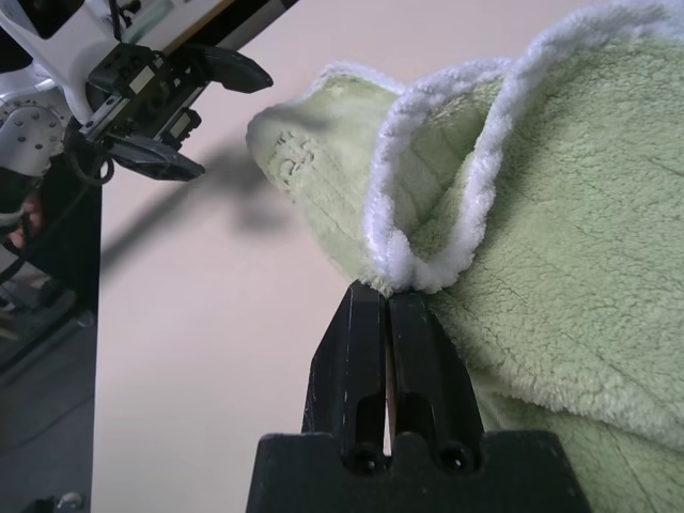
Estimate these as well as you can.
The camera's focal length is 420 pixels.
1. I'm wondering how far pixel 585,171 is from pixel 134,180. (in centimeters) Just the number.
44.4
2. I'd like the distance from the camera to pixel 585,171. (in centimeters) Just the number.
12.5
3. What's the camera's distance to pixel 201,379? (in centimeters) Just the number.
22.6
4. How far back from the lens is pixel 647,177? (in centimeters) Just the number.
11.7
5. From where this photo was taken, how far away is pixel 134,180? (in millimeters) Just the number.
451
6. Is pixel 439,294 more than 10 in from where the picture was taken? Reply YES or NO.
NO
